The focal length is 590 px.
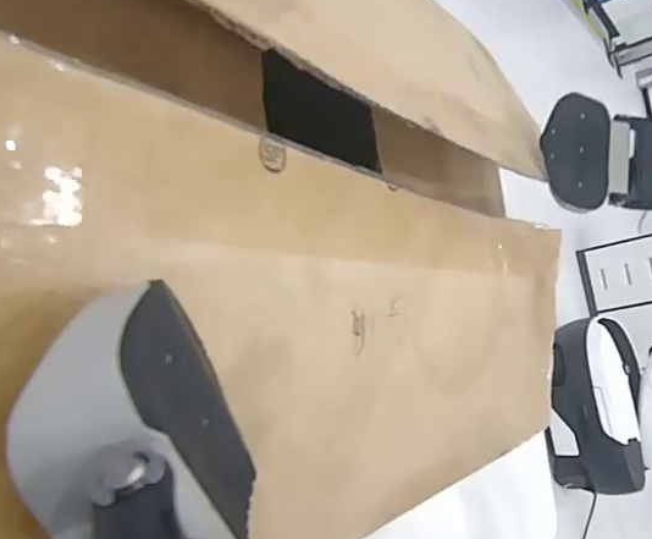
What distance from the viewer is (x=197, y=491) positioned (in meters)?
0.090

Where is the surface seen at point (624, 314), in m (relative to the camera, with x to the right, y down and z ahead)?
(1.519, 0.227, 2.762)

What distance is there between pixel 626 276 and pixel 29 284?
3088mm

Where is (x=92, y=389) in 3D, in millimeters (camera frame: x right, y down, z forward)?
(-33, 17, 92)

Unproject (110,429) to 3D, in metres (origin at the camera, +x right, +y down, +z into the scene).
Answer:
(-0.030, 0.023, 0.090)

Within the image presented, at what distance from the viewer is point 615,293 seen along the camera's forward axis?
9.193 feet

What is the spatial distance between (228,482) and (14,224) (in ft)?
0.189

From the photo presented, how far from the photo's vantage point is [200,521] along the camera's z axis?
0.087 metres

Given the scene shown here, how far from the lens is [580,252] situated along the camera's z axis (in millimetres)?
2924

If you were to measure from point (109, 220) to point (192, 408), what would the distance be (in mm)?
45

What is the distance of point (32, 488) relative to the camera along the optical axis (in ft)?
0.294

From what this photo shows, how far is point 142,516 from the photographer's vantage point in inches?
3.20

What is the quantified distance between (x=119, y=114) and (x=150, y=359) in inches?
2.13

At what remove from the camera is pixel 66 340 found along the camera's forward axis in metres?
0.099

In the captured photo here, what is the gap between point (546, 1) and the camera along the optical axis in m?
3.265

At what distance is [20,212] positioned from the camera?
113 mm
